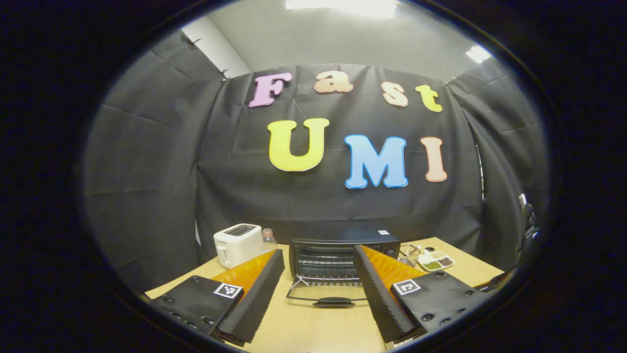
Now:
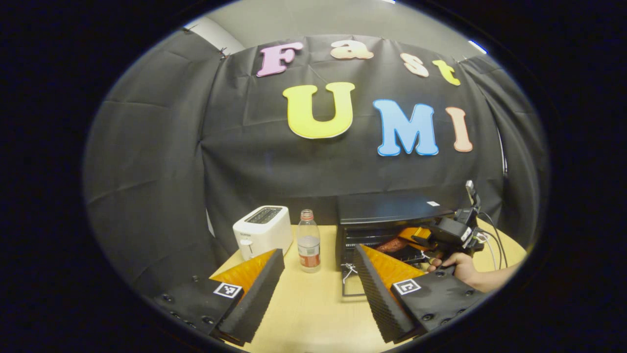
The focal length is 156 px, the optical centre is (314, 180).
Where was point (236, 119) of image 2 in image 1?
[228, 147]
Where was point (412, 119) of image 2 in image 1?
[382, 153]
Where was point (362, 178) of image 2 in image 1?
[329, 206]
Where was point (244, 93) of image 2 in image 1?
[236, 122]
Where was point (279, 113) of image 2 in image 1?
[263, 144]
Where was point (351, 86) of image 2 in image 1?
[326, 122]
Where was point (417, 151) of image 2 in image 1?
[385, 183]
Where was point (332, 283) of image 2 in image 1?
[285, 289]
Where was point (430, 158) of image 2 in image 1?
[399, 189]
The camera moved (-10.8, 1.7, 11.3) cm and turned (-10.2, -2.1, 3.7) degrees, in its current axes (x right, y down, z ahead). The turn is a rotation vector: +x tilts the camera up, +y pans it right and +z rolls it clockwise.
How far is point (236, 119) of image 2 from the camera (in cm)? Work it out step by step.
Match in image 1: (228, 147)
Lens distortion: too large to triangulate
Depth by eye ~ 69.2 cm
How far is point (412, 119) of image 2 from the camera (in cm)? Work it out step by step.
Match in image 1: (382, 153)
Lens distortion: too large to triangulate
Depth by eye ~ 63.1 cm
